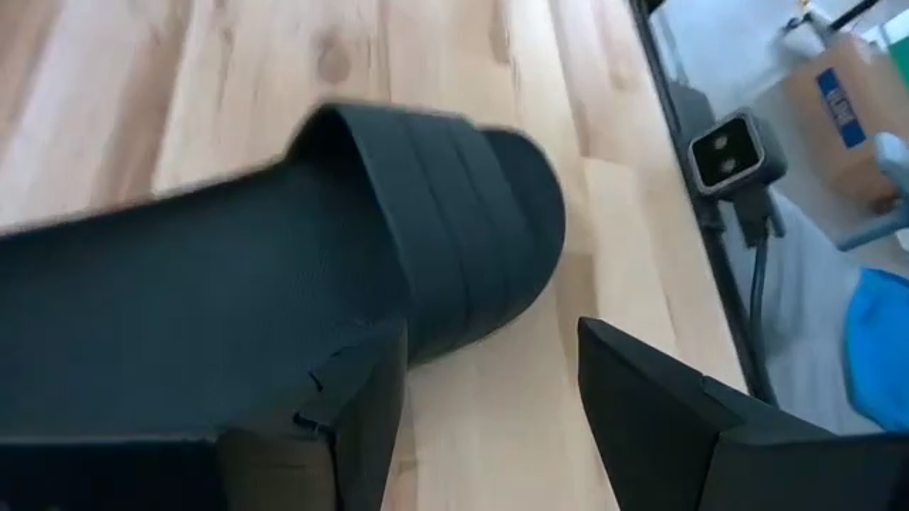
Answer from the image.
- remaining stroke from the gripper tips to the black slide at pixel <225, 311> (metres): 0.05
